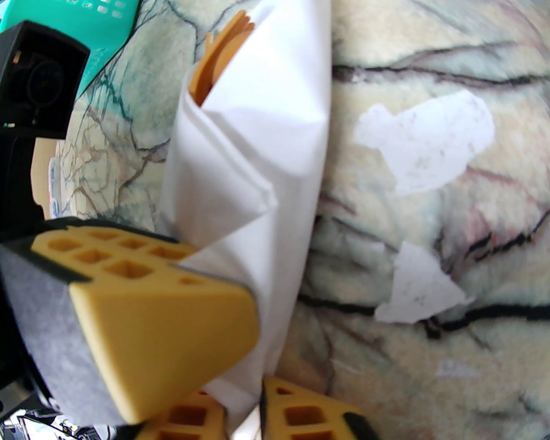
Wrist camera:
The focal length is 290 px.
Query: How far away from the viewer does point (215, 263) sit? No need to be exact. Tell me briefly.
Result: Looks like 7cm.
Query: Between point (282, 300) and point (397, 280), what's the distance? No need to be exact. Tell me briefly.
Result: 3cm
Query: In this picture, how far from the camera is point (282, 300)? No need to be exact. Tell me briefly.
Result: Approximately 7cm.
